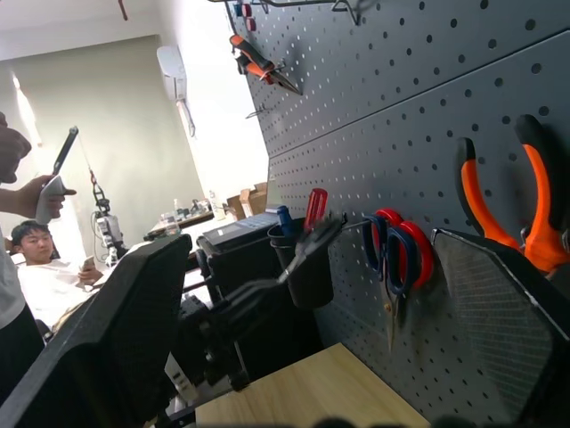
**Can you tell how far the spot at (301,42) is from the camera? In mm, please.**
roughly 443 millimetres

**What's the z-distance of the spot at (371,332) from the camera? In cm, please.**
roughly 52.3 centimetres

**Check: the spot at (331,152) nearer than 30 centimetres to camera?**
nope

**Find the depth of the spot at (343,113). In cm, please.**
roughly 40.3 centimetres

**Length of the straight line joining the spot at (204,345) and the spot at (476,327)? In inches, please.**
roughly 9.7 inches

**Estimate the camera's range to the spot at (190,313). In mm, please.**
roughly 290 millimetres

